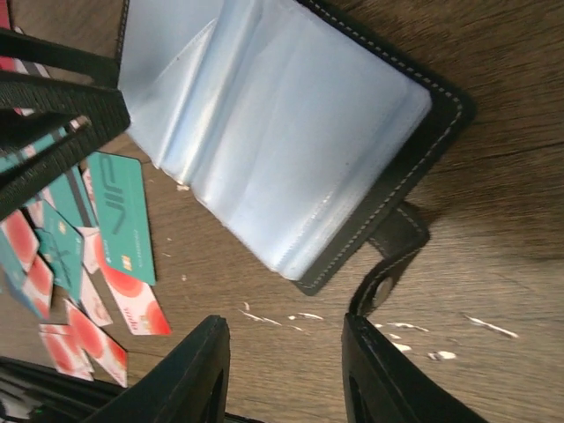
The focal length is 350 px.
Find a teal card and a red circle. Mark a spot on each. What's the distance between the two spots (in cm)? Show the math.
Teal card: at (116, 175), depth ≈ 21.6 cm
Red circle: at (86, 337), depth ≈ 32.5 cm
Gap in the image plane ≈ 16.4 cm
Depth gap = 32.5 − 21.6 = 10.9 cm
Straight-line distance = √(gap in the image plane² + depth gap²) = √(16.4² + 10.9²) = 19.7 cm
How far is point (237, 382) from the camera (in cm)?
21.9
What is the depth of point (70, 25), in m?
0.20
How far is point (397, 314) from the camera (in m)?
0.14
